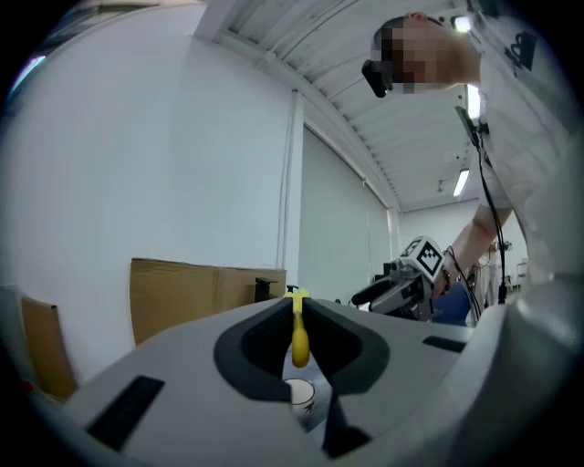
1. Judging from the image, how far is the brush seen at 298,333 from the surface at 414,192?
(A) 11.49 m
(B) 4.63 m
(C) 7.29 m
B
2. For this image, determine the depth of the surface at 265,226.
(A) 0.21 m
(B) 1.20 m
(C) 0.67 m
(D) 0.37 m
C
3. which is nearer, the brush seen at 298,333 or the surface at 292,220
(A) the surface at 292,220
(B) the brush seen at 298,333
B
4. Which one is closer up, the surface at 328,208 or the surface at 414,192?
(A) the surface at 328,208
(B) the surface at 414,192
A
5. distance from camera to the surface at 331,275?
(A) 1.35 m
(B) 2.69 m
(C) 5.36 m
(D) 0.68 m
A
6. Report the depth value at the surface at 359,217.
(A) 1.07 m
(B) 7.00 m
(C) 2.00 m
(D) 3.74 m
C
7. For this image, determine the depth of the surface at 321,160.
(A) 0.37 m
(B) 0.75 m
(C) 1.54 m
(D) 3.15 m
C
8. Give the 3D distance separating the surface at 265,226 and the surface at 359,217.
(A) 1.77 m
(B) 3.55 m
A
